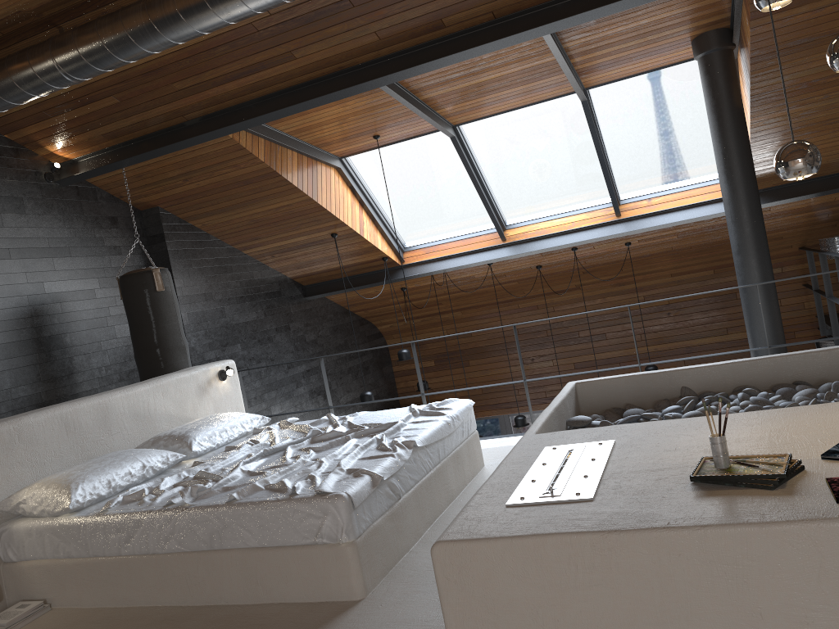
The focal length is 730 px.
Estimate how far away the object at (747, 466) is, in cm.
231.9
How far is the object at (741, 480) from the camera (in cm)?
232.4
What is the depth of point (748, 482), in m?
2.32
